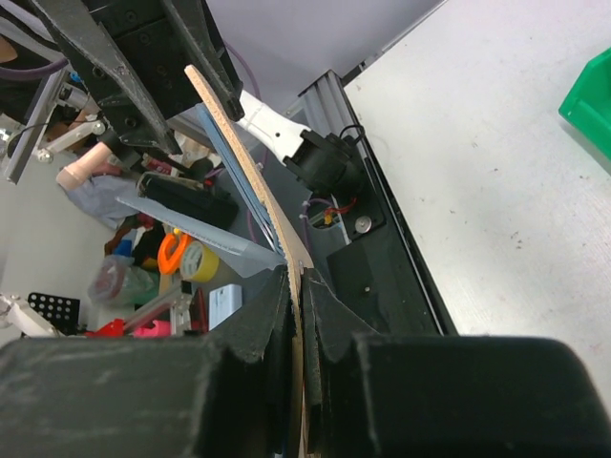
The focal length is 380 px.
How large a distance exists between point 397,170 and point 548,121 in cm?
21.5

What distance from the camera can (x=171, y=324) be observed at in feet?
2.90

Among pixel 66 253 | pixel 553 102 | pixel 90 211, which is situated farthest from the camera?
pixel 90 211

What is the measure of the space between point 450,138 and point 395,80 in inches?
6.99

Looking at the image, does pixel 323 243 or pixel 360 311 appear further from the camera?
pixel 323 243

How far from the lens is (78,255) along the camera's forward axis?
7.948 feet

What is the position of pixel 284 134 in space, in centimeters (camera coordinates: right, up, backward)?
(-2.9, 13.8, -55.5)

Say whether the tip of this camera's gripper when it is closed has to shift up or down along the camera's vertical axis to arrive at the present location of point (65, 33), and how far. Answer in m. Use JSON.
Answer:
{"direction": "up", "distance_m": 0.110}

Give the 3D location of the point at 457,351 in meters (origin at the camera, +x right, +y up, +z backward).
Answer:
(0.014, -0.011, -0.033)

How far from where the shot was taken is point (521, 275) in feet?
1.48

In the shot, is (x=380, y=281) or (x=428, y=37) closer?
(x=380, y=281)

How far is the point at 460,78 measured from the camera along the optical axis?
59.2cm

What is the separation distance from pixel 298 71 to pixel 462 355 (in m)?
0.83

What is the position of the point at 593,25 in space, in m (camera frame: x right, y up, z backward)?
(0.381, 0.266, -0.489)

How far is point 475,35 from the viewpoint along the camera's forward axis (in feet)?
1.97

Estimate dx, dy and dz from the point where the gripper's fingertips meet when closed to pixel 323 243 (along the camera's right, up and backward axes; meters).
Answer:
(0.038, -0.010, -0.516)

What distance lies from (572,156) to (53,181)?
289.7 centimetres

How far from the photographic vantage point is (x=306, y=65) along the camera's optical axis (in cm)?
77.8

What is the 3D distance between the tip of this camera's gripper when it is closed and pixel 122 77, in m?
0.12

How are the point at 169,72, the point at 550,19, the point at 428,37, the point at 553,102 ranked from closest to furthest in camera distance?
1. the point at 169,72
2. the point at 553,102
3. the point at 550,19
4. the point at 428,37

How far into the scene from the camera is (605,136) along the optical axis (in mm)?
407

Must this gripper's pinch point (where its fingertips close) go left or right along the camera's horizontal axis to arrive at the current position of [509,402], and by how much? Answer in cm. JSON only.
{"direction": "right", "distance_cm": 2.0}

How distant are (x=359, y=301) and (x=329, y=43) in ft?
1.66

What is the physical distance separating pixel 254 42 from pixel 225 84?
0.62 meters

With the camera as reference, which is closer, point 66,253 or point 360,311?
point 360,311

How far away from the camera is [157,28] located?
210mm

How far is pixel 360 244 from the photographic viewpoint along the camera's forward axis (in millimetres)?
614
